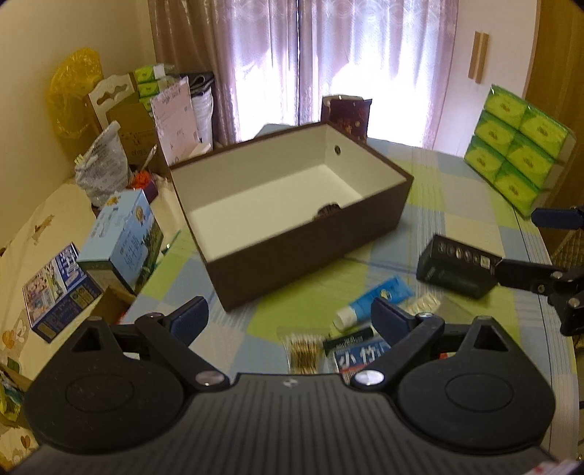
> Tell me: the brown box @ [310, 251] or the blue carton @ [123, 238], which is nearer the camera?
brown box
